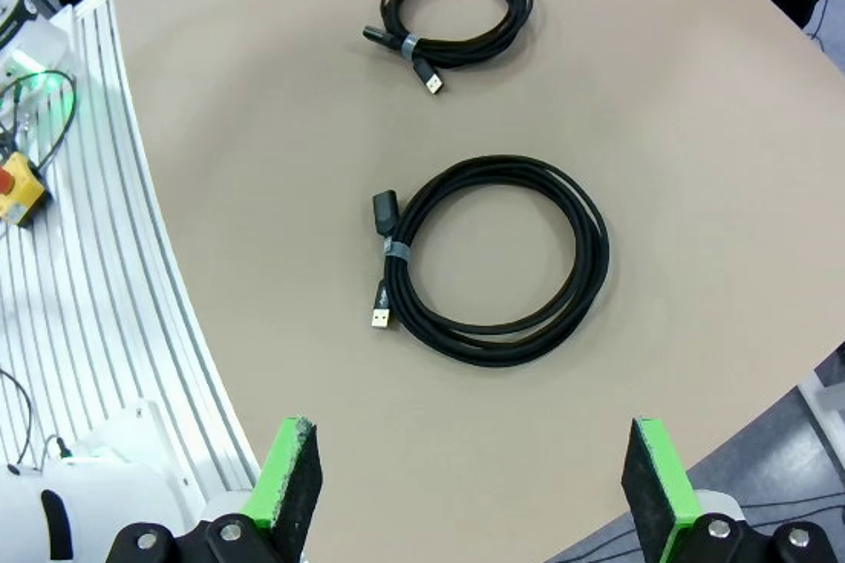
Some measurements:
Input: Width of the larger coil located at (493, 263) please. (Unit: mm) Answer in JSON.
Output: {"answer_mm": 144}
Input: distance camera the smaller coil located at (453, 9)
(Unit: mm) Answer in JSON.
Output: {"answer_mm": 461}
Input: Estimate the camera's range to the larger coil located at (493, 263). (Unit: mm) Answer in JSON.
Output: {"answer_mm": 387}
